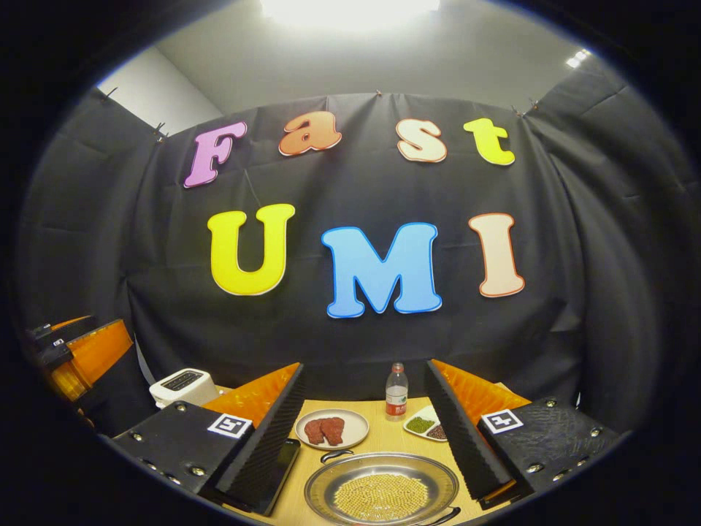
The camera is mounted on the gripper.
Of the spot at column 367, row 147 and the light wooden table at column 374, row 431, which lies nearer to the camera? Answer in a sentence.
Weighing the spot at column 367, row 147 against the light wooden table at column 374, row 431 for camera distance, the nearer is the light wooden table at column 374, row 431.
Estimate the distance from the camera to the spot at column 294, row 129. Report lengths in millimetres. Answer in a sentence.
The distance between the lens and the spot at column 294, row 129 is 756 millimeters.
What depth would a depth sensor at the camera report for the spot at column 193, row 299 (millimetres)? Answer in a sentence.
From where the picture was taken, the spot at column 193, row 299 is about 702 millimeters away.
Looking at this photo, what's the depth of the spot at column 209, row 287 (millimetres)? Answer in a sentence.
The photo places the spot at column 209, row 287 at a depth of 708 millimeters.
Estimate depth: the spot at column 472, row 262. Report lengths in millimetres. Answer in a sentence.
The spot at column 472, row 262 sits 665 millimeters from the camera.
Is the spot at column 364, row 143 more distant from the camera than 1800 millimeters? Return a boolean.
False
